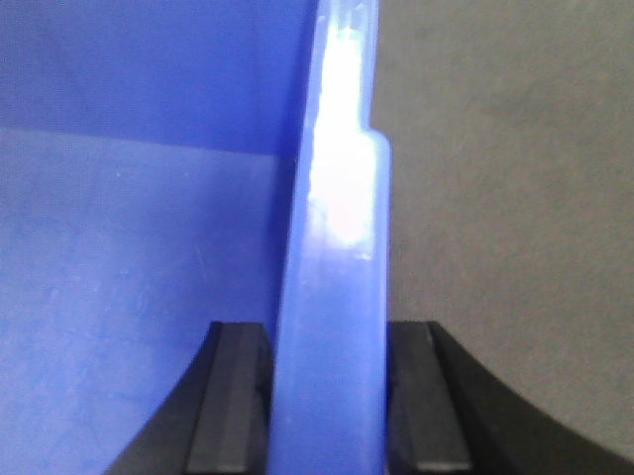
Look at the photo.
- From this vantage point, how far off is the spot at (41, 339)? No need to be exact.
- 26 cm.
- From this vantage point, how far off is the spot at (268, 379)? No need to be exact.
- 10 cm.
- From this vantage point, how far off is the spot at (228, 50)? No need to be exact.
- 23 cm.
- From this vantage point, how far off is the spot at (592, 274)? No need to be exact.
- 33 cm.
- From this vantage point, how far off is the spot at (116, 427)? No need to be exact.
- 24 cm.
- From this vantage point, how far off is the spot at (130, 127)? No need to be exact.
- 30 cm.
